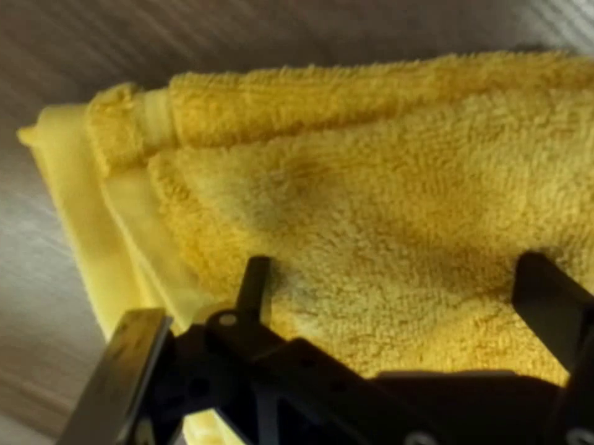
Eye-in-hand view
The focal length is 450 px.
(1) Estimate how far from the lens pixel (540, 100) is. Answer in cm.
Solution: 12.8 centimeters.
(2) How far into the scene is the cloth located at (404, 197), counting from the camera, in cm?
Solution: 14.5 centimeters.
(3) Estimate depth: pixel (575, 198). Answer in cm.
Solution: 14.0 centimeters.
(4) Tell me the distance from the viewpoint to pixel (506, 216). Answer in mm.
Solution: 145 millimeters.
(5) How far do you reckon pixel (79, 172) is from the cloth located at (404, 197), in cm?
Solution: 10.6 centimeters.
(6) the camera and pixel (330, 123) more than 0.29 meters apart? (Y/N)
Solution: N.
